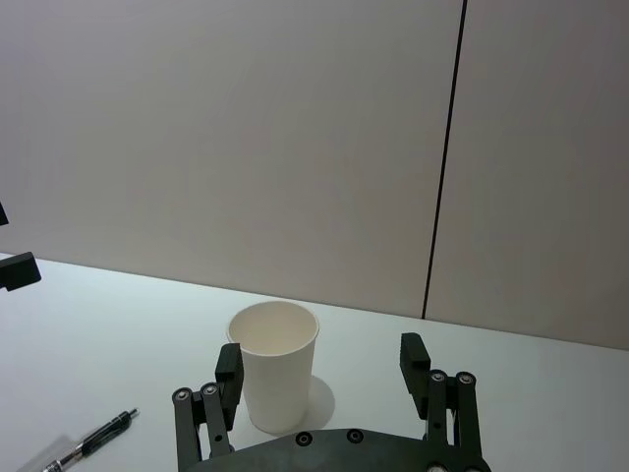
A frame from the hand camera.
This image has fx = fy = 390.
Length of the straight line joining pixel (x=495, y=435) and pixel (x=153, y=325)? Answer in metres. 0.456
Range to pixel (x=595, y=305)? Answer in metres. 0.492
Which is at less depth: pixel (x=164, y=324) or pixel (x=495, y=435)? pixel (x=495, y=435)
